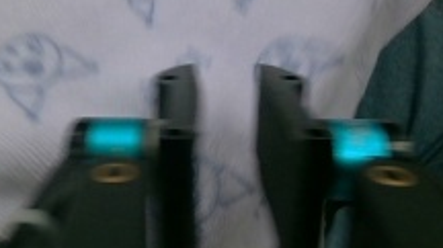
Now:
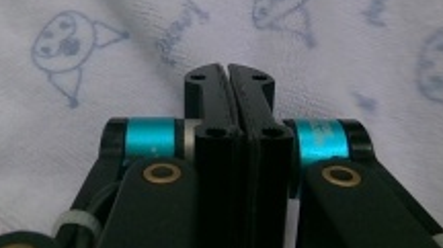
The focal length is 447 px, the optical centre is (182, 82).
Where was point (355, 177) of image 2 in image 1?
on the gripper
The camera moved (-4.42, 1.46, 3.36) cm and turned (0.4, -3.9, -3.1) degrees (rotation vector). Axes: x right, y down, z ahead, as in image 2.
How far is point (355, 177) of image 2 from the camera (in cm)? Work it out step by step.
Match in image 1: it moves with the camera, so can't triangulate
Depth by eye ≈ 7.2 cm
